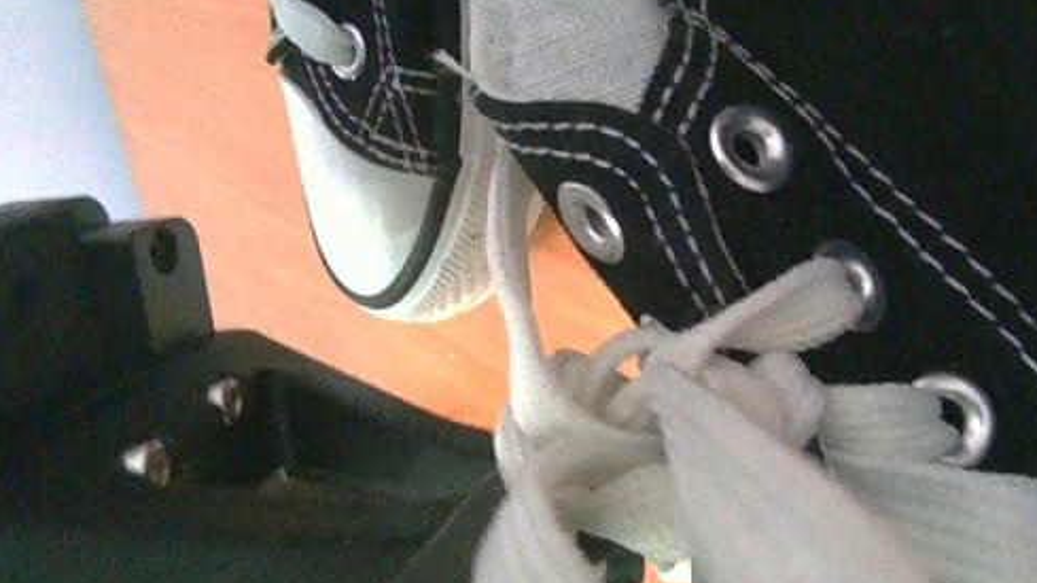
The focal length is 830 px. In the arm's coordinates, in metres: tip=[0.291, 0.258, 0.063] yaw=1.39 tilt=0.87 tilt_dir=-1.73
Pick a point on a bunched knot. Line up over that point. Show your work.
Bunched knot: at (660, 397)
Going straight down, the gripper lands at: (616, 511)
Offset right in the image ≈ 0.004 m
Offset up in the image ≈ 0.018 m
Image right, in the arm's axes = (cos(yaw), sin(yaw)) = (cos(1.39), sin(1.39)) = (0.180, 0.984)
Image up, in the arm's axes = (-sin(yaw), cos(yaw)) = (-0.984, 0.180)
Move = offset right × image right + offset up × image up = 0.004 × (0.180, 0.984) + 0.018 × (-0.984, 0.180) = (-0.017, 0.007) m
Goal = tip + move = (0.291, 0.258) + (-0.017, 0.007) = (0.274, 0.265) m
Length of the move = √((-0.017)² + 0.007²) = 0.018 m
Lined up to begin with (within 0.02 m)? 0.018 < 0.02, so yes
